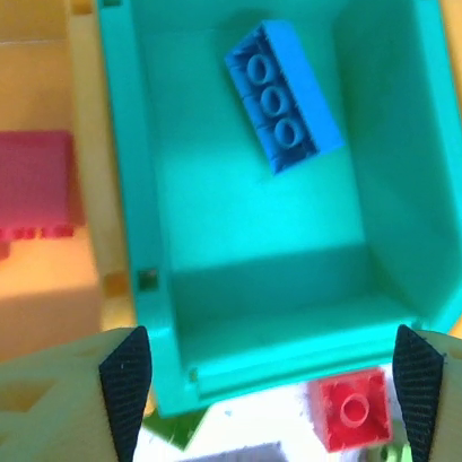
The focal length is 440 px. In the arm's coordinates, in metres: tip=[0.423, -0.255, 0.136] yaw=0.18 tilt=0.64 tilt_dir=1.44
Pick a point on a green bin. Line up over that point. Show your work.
Green bin: at (245, 294)
Going straight down, the gripper lands at: (217, 294)
Gap right in the image ≈ 0.014 m
Gap up in the image ≈ -0.001 m
Image right, in the arm's axes = (cos(yaw), sin(yaw)) = (cos(0.18), sin(0.18)) = (0.984, 0.179)
Image up, in the arm's axes = (-sin(yaw), cos(yaw)) = (-0.179, 0.984)
Move = gap right * image right + gap up * image up = 0.014 * (0.984, 0.179) + (-0.001) * (-0.179, 0.984) = (0.014, 0.002) m
Target = tip + move = (0.423, -0.255) + (0.014, 0.002) = (0.437, -0.253) m
Distance to move = sqrt(0.014^2 + 0.002^2) = 0.014 m
Lined up to begin with (within 0.02 m)? 0.014 < 0.02, so yes
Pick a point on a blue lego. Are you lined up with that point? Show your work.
Blue lego: at (284, 94)
Going straight down, the gripper lands at: (217, 294)
Gap right in the image ≈ 0.026 m
Gap up in the image ≈ 0.090 m
Image right, in the arm's axes = (cos(yaw), sin(yaw)) = (cos(0.18), sin(0.18)) = (0.984, 0.179)
Image up, in the arm's axes = (-sin(yaw), cos(yaw)) = (-0.179, 0.984)
Move = gap right * image right + gap up * image up = 0.026 * (0.984, 0.179) + 0.090 * (-0.179, 0.984) = (0.009, 0.093) m
Target = tip + move = (0.423, -0.255) + (0.009, 0.093) = (0.432, -0.162) m
Distance to move = sqrt(0.009^2 + 0.093^2) = 0.093 m
Lined up (within 0.02 m)? 0.093 >= 0.02, so no
